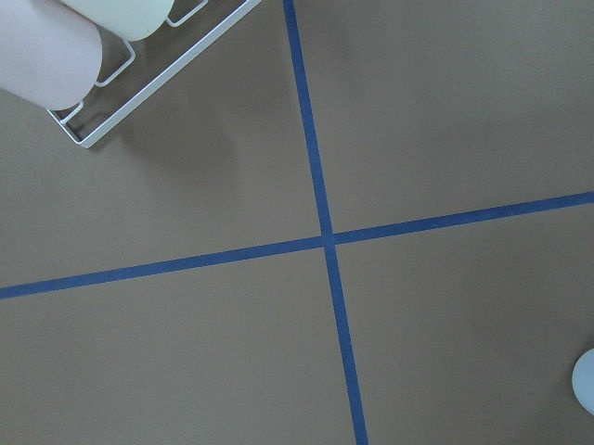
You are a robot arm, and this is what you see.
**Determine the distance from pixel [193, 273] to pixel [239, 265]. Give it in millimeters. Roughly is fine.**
42

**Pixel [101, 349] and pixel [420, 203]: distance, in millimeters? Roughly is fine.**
308

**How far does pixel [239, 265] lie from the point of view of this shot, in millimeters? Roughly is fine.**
380

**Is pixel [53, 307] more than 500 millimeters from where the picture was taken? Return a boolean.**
false

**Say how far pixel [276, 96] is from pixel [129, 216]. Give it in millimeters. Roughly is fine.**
171

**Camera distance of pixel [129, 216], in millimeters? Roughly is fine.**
389

